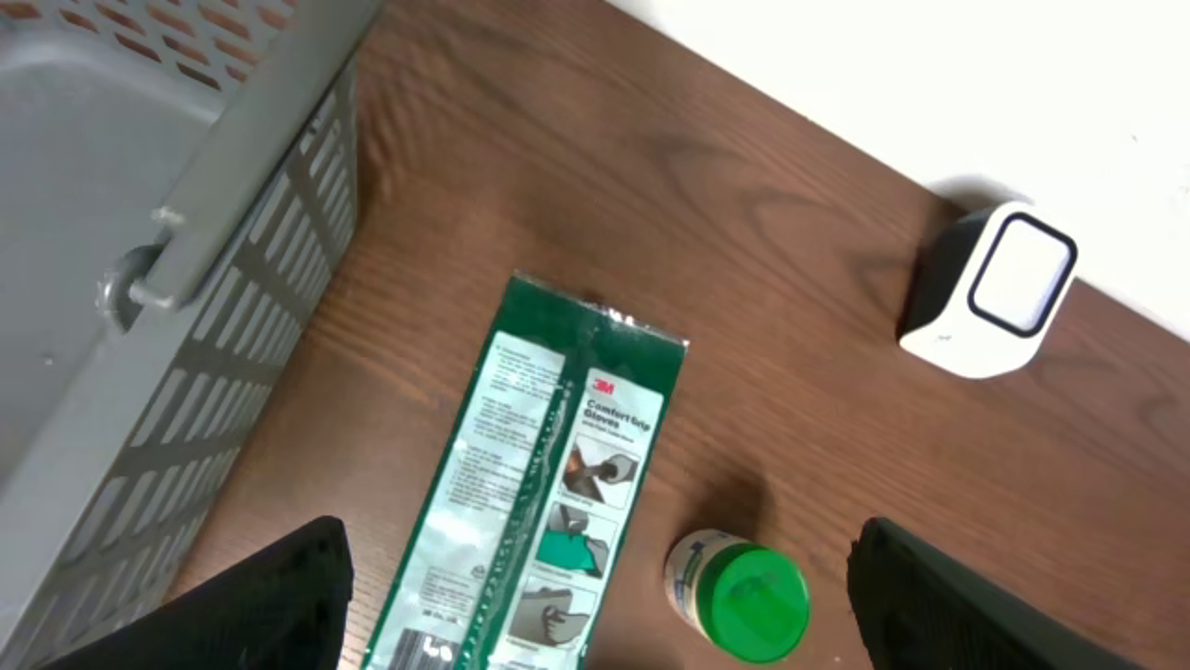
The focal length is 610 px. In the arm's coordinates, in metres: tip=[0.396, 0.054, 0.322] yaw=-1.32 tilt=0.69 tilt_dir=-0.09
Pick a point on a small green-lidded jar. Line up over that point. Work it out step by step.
Small green-lidded jar: pixel (737, 592)
Where the gripper would land: (464, 474)
Error right in the picture ≈ 0.158 m
Error up in the picture ≈ -0.066 m
Picture right, in the arm's axes = (cos(yaw), sin(yaw)) = (cos(-1.32), sin(-1.32)) = (0.248, -0.969)
Picture up, in the arm's axes = (-sin(yaw), cos(yaw)) = (0.969, 0.248)
Move = error right × picture right + error up × picture up = 0.158 × (0.248, -0.969) + (-0.066) × (0.969, 0.248) = (-0.025, -0.169) m
New position = tip + move = (0.396, 0.054) + (-0.025, -0.169) = (0.371, -0.115) m
Distance to move = √((-0.025)² + (-0.169)²) = 0.171 m
Lined up to begin with (within 0.02 m)? 0.171 ≥ 0.02, so no
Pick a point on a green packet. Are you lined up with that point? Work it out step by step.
Green packet: pixel (514, 548)
Where the gripper would land: (464, 474)
Error right in the picture ≈ 0.033 m
Error up in the picture ≈ -0.047 m
Picture right, in the arm's axes = (cos(yaw), sin(yaw)) = (cos(-1.32), sin(-1.32)) = (0.248, -0.969)
Picture up, in the arm's axes = (-sin(yaw), cos(yaw)) = (0.969, 0.248)
Move = error right × picture right + error up × picture up = 0.033 × (0.248, -0.969) + (-0.047) × (0.969, 0.248) = (-0.037, -0.044) m
New position = tip + move = (0.396, 0.054) + (-0.037, -0.044) = (0.359, 0.010) m
Distance to move = √((-0.037)² + (-0.044)²) = 0.057 m
Lined up (within 0.02 m)? 0.057 ≥ 0.02, so no
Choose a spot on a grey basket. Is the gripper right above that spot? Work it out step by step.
Grey basket: pixel (179, 196)
Where the gripper would land: (464, 474)
Error right in the picture ≈ -0.084 m
Error up in the picture ≈ 0.071 m
Picture right, in the arm's axes = (cos(yaw), sin(yaw)) = (cos(-1.32), sin(-1.32)) = (0.248, -0.969)
Picture up, in the arm's axes = (-sin(yaw), cos(yaw)) = (0.969, 0.248)
Move = error right × picture right + error up × picture up = -0.084 × (0.248, -0.969) + 0.071 × (0.969, 0.248) = (0.048, 0.099) m
New position = tip + move = (0.396, 0.054) + (0.048, 0.099) = (0.444, 0.153) m
Distance to move = √(0.048² + 0.099²) = 0.110 m
Lined up (within 0.02 m)? 0.110 ≥ 0.02, so no
